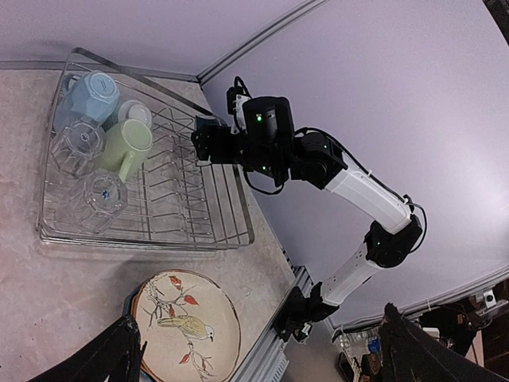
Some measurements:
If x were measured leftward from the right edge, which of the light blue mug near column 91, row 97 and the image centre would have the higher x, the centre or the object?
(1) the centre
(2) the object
(2)
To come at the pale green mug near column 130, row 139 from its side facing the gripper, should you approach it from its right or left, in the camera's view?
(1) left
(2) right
(2)
